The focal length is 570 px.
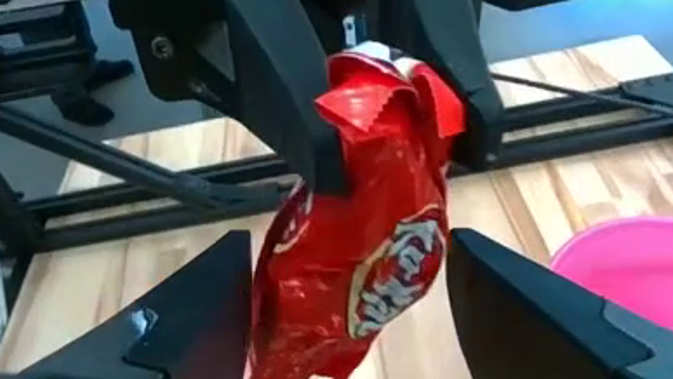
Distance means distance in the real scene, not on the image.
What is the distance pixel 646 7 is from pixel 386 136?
2616mm

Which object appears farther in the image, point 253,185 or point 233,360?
point 253,185

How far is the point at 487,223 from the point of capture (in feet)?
1.837

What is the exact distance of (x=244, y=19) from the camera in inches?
3.48

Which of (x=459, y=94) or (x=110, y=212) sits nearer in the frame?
(x=459, y=94)

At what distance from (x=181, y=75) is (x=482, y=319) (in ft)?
0.281

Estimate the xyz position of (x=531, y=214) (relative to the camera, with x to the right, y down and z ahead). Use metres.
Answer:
(0.188, 0.024, 0.558)

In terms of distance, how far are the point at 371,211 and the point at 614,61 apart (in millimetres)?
710

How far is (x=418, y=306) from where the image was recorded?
507mm

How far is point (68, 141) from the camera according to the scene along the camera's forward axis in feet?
1.745

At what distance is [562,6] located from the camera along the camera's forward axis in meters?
2.387

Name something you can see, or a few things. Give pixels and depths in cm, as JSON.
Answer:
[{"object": "red candy wrapper", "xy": [355, 254], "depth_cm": 8.4}]

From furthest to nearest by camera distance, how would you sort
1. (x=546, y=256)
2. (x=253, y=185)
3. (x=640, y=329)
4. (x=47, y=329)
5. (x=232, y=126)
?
(x=232, y=126) > (x=253, y=185) > (x=47, y=329) > (x=546, y=256) > (x=640, y=329)

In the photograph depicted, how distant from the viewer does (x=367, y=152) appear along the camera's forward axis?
0.244 feet

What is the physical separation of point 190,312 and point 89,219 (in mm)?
633

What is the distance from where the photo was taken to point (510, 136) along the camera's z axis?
630 mm

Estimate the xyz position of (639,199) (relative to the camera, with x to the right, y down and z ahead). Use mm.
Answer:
(287, 9, 550)

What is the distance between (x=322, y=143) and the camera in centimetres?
7.4
